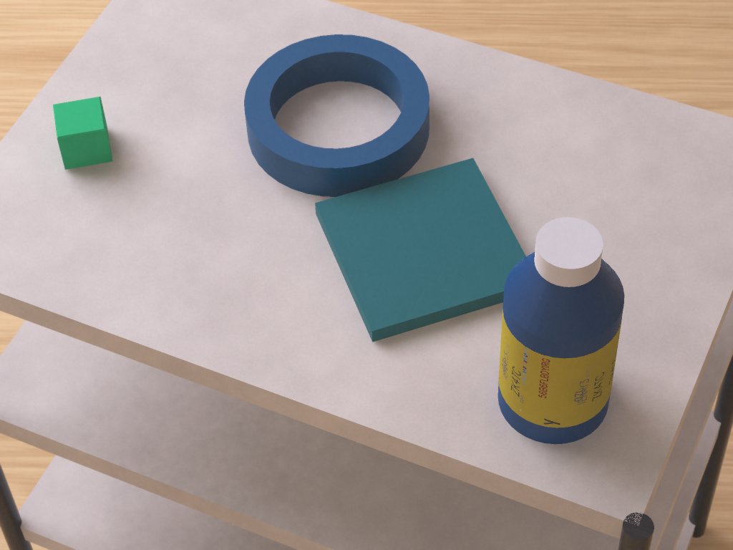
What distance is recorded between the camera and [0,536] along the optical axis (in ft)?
4.306

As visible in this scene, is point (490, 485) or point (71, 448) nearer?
point (490, 485)

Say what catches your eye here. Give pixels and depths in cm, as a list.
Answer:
- block (82,132): 92.7 cm

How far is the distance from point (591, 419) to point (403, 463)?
0.197 m

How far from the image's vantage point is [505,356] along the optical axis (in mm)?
797

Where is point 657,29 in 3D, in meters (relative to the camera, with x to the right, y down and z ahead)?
(0.287, -0.243, 1.645)

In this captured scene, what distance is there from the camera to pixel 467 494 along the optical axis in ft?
3.191

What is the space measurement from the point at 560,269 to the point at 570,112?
246 mm

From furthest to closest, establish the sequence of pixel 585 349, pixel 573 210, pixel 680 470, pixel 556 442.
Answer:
pixel 680 470, pixel 573 210, pixel 556 442, pixel 585 349

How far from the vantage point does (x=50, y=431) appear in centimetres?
100.8

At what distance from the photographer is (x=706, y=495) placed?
1.243m

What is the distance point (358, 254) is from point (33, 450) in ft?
1.849

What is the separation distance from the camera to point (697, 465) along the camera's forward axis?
114.6 centimetres

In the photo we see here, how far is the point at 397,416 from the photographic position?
32.95 inches

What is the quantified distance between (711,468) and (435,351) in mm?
426

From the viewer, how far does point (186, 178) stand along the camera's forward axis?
94.0 centimetres

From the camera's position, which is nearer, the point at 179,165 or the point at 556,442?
the point at 556,442

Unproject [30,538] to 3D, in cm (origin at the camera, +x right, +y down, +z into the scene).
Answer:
(-23.0, 18.0, 114.0)
